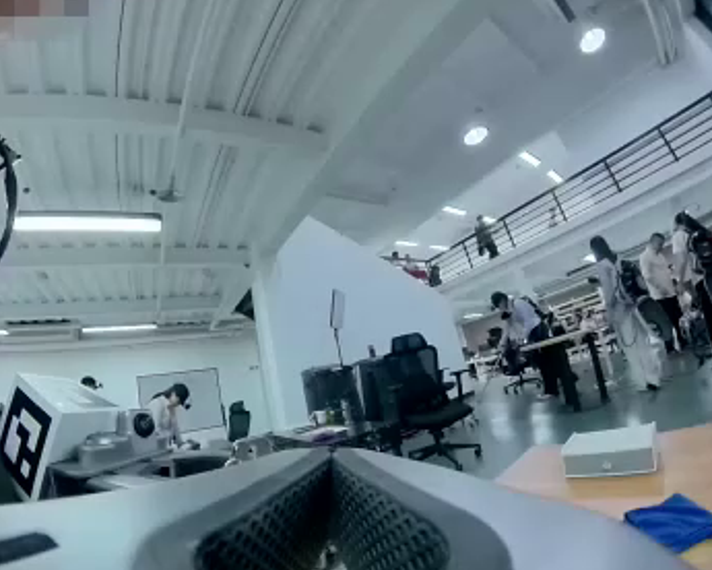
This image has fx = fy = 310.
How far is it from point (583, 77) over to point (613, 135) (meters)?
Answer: 1.13 meters.
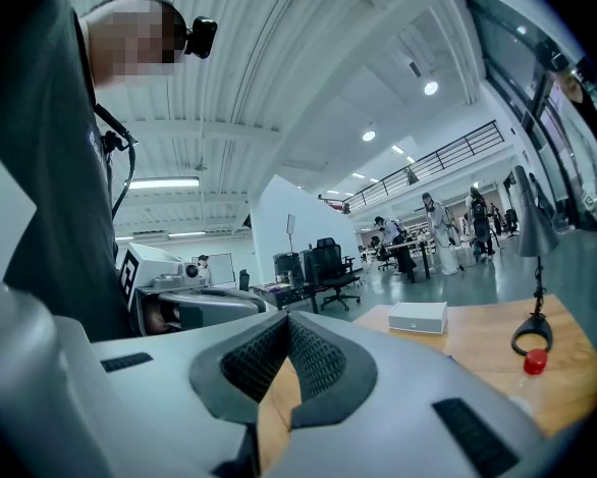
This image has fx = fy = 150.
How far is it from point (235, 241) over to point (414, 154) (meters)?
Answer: 6.80 meters.
